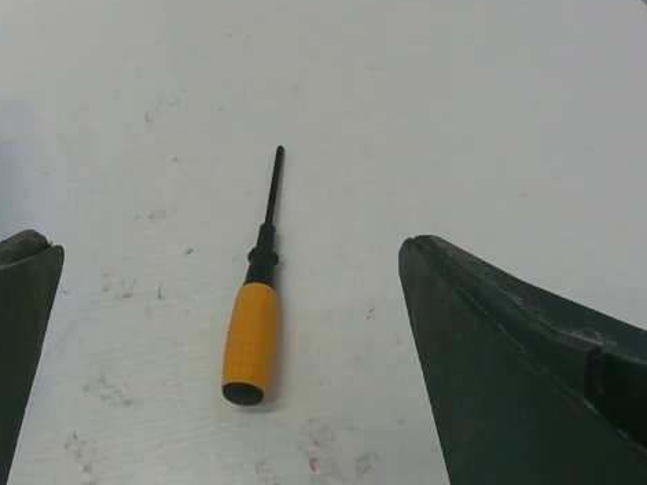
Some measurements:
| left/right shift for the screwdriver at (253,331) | Right: 1.0cm. |
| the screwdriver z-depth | 26.9cm. |
